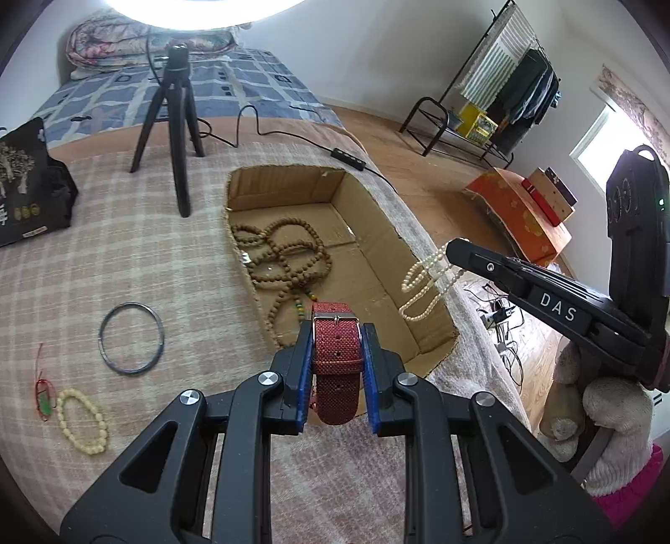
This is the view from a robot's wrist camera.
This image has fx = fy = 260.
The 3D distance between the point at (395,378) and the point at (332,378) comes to 3.2 cm.
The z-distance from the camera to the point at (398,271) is 29.6 cm.
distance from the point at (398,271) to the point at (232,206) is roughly 21.1 cm
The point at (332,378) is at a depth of 10.0 cm.
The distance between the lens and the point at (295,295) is 26.0 cm.
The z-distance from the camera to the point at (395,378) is 7.8 cm.
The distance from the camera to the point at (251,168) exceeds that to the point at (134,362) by 9.9 cm.
